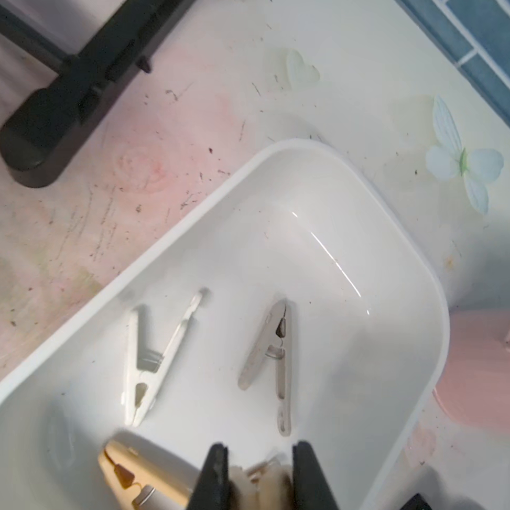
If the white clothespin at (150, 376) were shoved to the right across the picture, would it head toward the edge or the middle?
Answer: The middle.
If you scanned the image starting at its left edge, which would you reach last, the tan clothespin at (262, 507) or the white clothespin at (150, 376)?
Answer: The tan clothespin.
